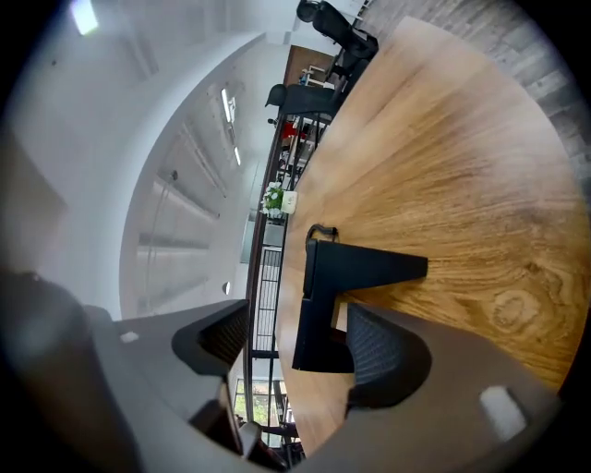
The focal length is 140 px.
**Question:** For the desk telephone at 343,276 and the surface at 176,169, whose distance to the camera is larger?
**Answer:** surface at 176,169

**Question:** The surface at 419,240 is how far from the camera in millimetres?
**Answer:** 104

**Question:** Need the closer of the surface at 280,133 and the surface at 414,190 to the camera.
**Answer:** surface at 414,190

**Question:** Work out which of the surface at 405,296 and the surface at 247,345 is closer to the camera.
**Answer:** surface at 405,296

